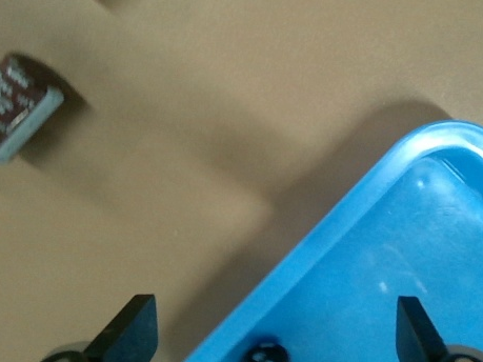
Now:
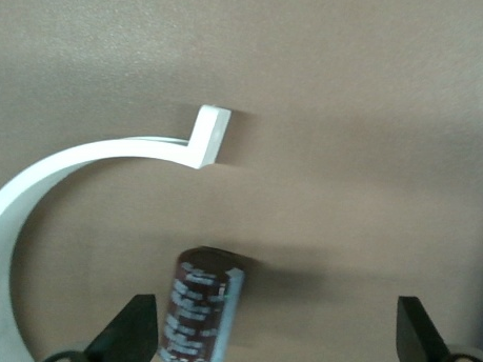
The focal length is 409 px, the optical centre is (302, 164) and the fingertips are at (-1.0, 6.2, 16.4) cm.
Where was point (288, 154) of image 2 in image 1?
[159, 28]
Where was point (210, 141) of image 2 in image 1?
out of view
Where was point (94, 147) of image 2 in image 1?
out of view
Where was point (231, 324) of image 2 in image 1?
[29, 136]
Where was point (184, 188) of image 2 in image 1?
[51, 2]
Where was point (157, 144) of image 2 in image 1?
out of view
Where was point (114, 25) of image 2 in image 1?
out of view
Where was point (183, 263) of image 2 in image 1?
[12, 58]
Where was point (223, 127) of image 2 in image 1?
out of view
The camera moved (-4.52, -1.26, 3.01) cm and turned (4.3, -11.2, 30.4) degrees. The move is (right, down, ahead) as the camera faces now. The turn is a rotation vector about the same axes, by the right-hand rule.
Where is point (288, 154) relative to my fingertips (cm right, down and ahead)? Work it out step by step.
In image 1: (159, 28)
Lens distortion: small
Corrected for the turn = (159, 28) rotated by (-4.3, 11.2, -30.4) degrees = (205, 131)
Parallax in x = 205 - 288 = -83 px
Pixels from centre = 205 - 302 = -97 px
Depth = (focal length * move right - pixels from centre * move ahead) / parallax = (409 * (-4.52) - (-97) * 3.01) / (-83) = (-1848.68 - (-291.97)) / (-83) = -1556.71 / (-83) = 18.8 cm
Right of the camera = (x - centre x) * depth / focal length = (288 - 302) * 18.8 / 409 = -0.6 cm
Down from the camera = (y - centre y) * depth / focal length = (154 - 164) * 18.8 / 409 = -0.5 cm
Offset = (right, down, depth) - fingertips = (-0.6, -0.5, 18.8) - (-1.0, 6.2, 16.4) = (0.4, -6.7, 2.4) cm
Is that point where the fingertips would close? no
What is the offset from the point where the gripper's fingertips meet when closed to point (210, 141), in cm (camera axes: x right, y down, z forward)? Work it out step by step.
In image 1: out of view, so can't triangulate
Depth: about 16.3 cm
Right of the camera = (x - centre x) * depth / focal length = (210 - 302) * 16.3 / 409 = -3.7 cm
Down from the camera = (y - centre y) * depth / focal length = (141 - 164) * 16.3 / 409 = -0.9 cm
Offset = (right, down, depth) - fingertips = (-3.7, -0.9, 16.3) - (-1.0, 6.2, 16.4) = (-2.7, -7.1, -0.1) cm
Is that point where the fingertips would close? no
